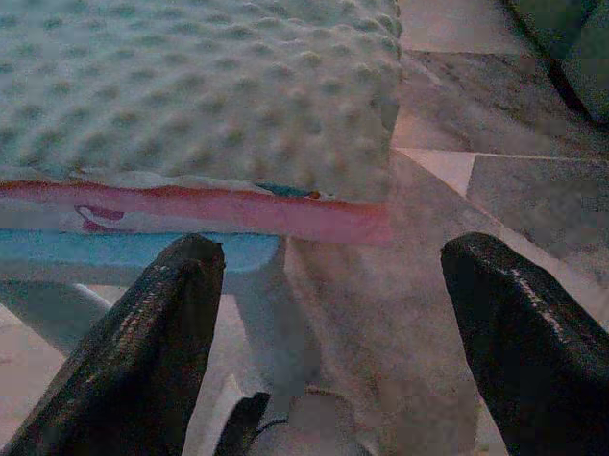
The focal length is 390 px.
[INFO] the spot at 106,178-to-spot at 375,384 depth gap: 0.318 m
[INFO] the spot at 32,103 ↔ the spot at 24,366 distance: 0.499 m
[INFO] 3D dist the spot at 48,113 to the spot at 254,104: 0.097 m
